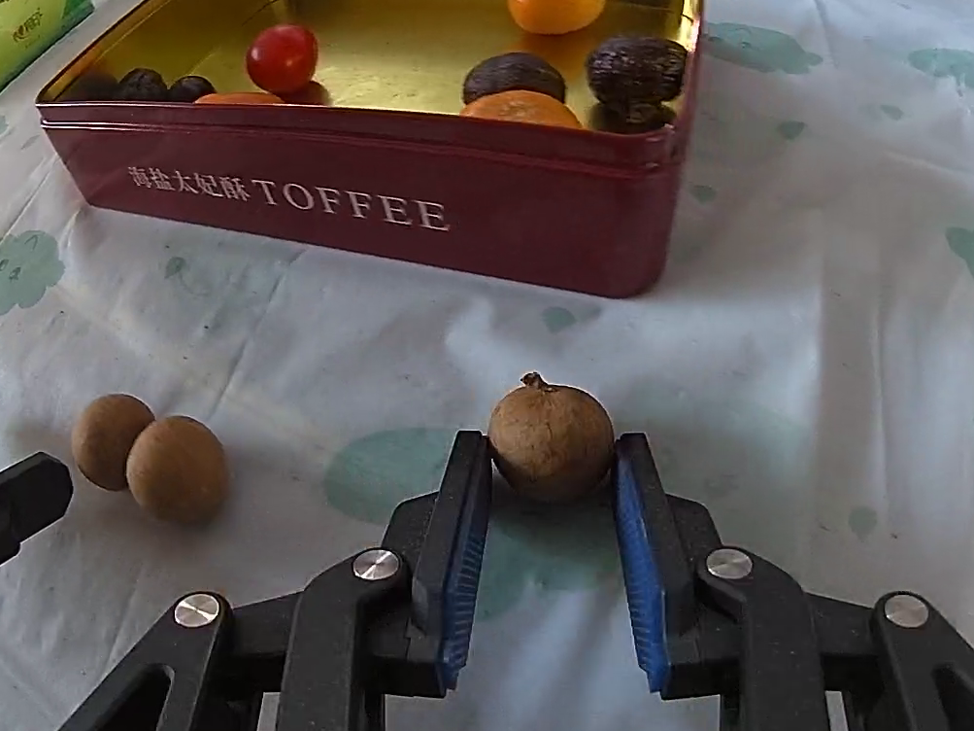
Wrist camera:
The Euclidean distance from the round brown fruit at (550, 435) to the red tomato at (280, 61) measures 18.7 centimetres.
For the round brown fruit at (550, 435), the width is 2.5 centimetres.
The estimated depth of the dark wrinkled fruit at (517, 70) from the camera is 17.3 centimetres.
